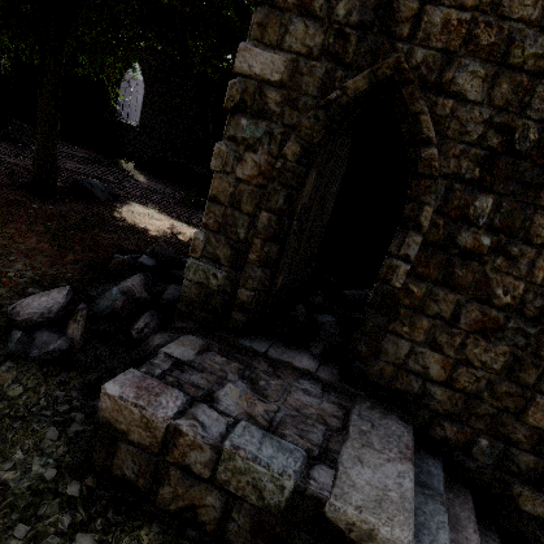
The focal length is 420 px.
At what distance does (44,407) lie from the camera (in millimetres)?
5246

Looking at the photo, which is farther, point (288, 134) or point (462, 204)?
point (288, 134)

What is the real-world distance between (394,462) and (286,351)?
238 cm

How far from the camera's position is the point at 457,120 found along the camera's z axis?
505 centimetres

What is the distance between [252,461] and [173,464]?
0.94 m

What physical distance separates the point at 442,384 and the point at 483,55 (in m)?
3.98

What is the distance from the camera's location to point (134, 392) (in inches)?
172

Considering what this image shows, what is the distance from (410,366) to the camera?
222 inches

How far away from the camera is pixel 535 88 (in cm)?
479

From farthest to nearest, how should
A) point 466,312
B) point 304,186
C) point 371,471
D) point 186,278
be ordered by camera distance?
point 186,278 → point 304,186 → point 466,312 → point 371,471

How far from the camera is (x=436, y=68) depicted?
504cm

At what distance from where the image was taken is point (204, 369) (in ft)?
17.5

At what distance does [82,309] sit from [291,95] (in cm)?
419

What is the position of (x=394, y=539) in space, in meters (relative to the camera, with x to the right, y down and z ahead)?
(1.11, 2.44, 3.56)

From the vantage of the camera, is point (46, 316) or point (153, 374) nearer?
point (153, 374)

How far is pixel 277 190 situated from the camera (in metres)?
5.80

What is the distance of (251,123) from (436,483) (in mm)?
5210

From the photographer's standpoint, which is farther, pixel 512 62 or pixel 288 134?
pixel 288 134

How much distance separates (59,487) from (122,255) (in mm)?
5219

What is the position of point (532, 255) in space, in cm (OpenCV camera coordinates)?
(310, -17, 501)

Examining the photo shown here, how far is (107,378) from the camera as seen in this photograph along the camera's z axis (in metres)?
5.82

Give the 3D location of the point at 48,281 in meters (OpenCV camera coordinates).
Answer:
(-4.01, 0.20, 7.43)

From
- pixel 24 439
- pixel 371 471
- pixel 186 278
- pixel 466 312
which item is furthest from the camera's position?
pixel 186 278
